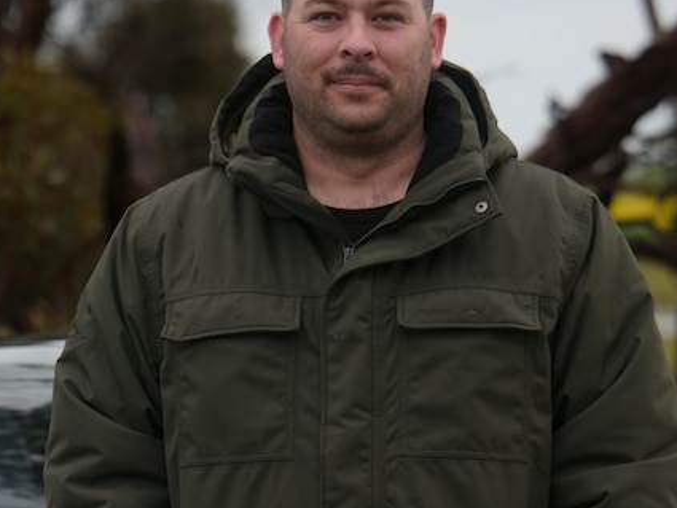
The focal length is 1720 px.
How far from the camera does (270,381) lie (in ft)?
7.55

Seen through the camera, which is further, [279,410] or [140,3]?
[140,3]

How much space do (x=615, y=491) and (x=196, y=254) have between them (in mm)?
660

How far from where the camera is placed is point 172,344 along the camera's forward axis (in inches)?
92.5

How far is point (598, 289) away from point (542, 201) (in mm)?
156

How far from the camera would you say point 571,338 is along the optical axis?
91.3 inches

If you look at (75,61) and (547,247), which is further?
(75,61)

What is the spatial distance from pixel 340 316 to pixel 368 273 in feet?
0.23

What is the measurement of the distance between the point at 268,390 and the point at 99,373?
0.26 metres

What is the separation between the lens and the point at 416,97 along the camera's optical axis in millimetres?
2443

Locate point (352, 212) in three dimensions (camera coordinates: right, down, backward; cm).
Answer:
(2, -6, -246)

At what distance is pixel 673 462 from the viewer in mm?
2270

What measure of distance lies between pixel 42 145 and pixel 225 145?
15.6 feet

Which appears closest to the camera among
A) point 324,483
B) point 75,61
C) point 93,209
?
point 324,483

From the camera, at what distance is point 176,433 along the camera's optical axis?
92.0 inches

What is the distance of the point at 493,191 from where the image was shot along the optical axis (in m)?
2.37

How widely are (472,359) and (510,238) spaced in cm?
19

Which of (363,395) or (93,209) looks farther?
(93,209)

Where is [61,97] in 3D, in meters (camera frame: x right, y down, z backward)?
(-1.18, -0.67, -7.32)

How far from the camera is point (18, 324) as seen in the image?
7.26m

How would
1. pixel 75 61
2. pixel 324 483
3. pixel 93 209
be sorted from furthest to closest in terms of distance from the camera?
pixel 75 61
pixel 93 209
pixel 324 483

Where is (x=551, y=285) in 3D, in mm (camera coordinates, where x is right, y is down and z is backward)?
(289, 43, -2327)

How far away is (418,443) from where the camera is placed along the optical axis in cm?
226
